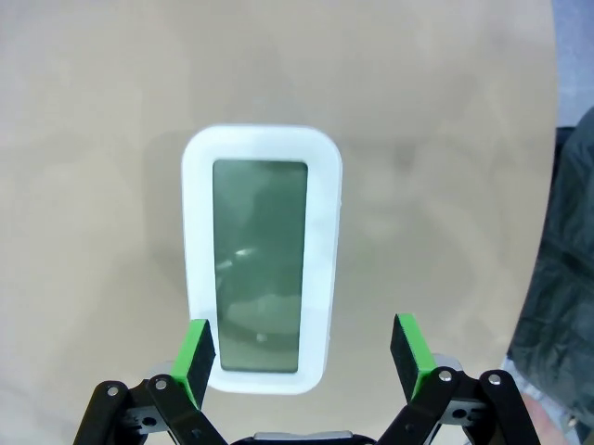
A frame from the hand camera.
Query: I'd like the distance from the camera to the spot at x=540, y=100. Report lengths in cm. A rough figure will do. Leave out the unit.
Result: 18
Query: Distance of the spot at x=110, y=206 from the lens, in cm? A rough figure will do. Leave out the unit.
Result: 19
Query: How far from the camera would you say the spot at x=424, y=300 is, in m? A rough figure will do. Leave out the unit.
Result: 0.21
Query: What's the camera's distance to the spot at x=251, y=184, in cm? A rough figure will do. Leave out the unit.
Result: 14
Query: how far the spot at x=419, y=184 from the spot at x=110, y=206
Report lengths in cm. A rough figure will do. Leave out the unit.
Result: 19
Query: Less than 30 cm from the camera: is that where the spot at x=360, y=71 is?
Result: yes
